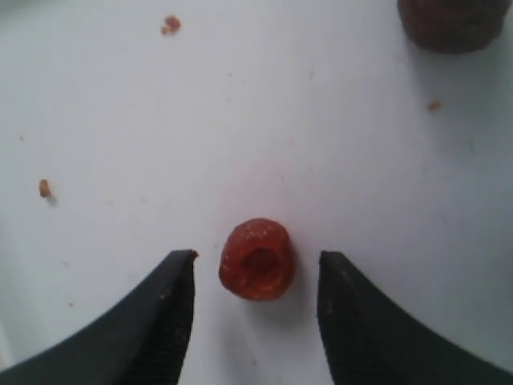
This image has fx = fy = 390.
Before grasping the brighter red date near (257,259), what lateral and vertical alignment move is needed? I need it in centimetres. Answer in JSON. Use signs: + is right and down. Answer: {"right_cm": -0.1, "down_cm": -0.4}
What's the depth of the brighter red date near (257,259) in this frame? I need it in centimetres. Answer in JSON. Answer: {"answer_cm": 12.2}
